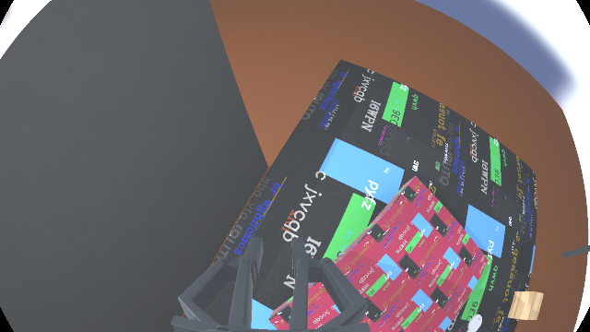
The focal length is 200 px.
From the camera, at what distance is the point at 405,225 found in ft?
0.581

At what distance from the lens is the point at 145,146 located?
36.8 cm

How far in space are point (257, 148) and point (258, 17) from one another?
2.052 meters

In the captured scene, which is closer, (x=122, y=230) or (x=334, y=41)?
(x=122, y=230)

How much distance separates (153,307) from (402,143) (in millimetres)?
1001

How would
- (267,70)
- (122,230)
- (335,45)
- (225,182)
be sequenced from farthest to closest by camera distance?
(335,45)
(267,70)
(225,182)
(122,230)

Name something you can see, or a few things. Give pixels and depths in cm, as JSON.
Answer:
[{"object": "box", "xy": [403, 268], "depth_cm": 16.0}]

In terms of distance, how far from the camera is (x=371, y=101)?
0.285 m

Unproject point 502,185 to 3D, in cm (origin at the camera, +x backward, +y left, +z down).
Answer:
(-21.5, -35.4, 3.4)

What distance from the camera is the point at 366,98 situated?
0.947 feet

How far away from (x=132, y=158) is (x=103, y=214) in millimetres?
149

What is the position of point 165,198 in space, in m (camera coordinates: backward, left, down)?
(-0.492, 0.368, 0.093)

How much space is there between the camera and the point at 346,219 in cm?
21.8

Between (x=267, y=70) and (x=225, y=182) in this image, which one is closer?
(x=225, y=182)

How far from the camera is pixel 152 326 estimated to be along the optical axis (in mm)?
558

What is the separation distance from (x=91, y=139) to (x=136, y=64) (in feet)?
0.534

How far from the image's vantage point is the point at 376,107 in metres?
0.281

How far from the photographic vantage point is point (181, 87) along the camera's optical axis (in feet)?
1.297
